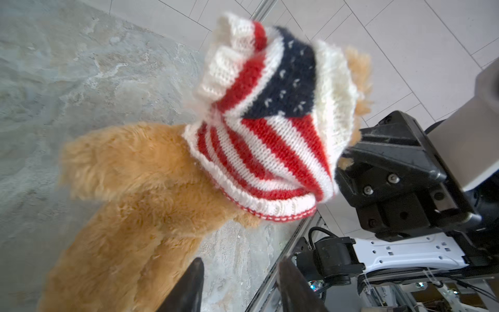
- Reading this image like a line of English text, which would you reach first, the teddy bear at pixel (179, 179) or the knit at pixel (269, 139)?
- The teddy bear
- If the teddy bear at pixel (179, 179) is dragged toward the knit at pixel (269, 139), which side of the teddy bear at pixel (179, 179) trails, left or right?
- Left
